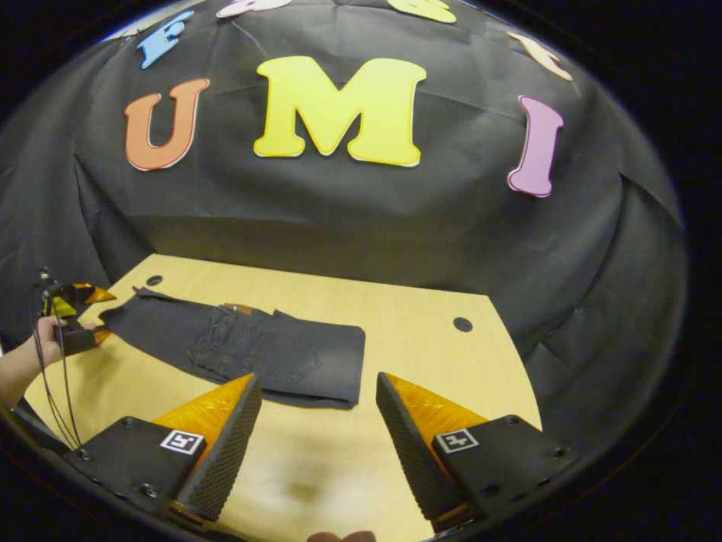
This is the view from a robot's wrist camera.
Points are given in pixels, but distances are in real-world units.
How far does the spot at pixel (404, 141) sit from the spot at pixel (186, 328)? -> ~25.2 inches
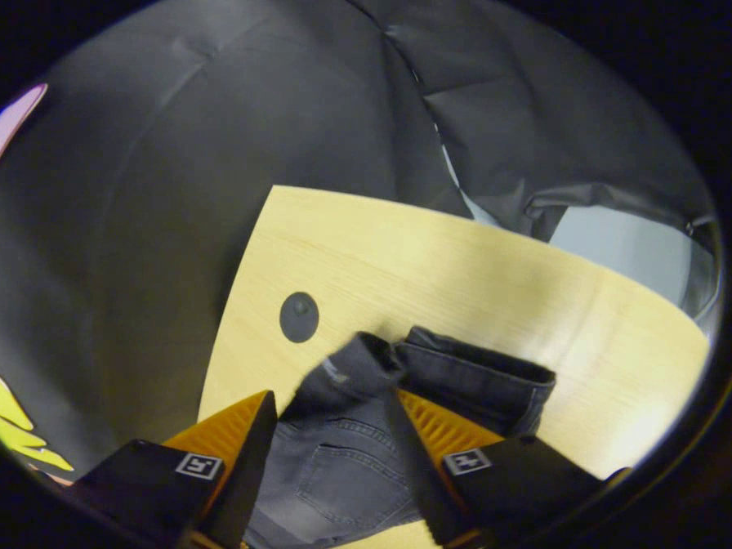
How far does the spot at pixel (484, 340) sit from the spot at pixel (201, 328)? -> ~13.5 inches
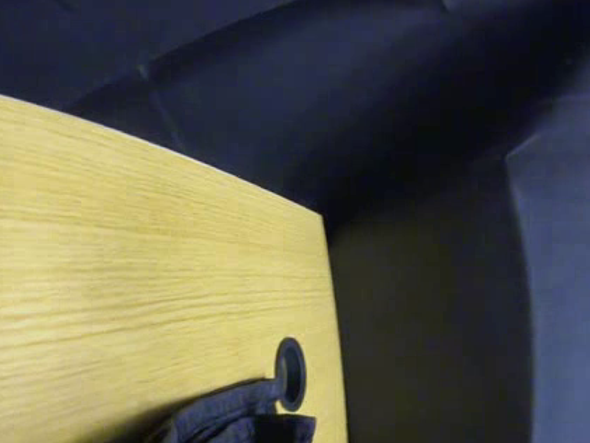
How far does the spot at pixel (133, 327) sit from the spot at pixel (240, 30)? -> ~15.5 inches
